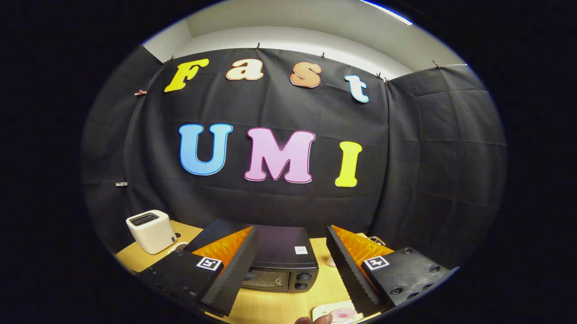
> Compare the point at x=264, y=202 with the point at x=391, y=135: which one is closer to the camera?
The point at x=264, y=202
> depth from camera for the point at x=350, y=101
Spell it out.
Thirty-four inches
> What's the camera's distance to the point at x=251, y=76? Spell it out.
Twenty-nine inches
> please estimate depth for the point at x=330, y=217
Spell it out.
Thirty-three inches
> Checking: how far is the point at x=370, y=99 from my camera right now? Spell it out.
Thirty-five inches
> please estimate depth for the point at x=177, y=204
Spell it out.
Twenty-six inches
